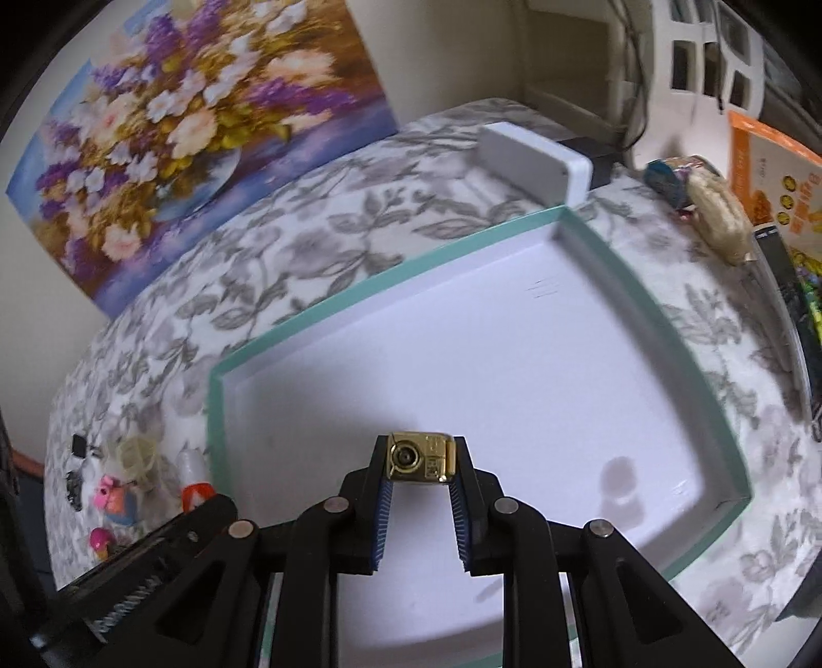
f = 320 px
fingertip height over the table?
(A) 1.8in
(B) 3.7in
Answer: (A) 1.8in
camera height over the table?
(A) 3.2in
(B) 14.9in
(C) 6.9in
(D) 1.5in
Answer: (C) 6.9in
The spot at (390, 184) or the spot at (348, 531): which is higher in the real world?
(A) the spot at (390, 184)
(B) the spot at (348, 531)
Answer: (B) the spot at (348, 531)
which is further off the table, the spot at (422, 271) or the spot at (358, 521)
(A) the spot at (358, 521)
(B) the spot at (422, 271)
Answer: (A) the spot at (358, 521)
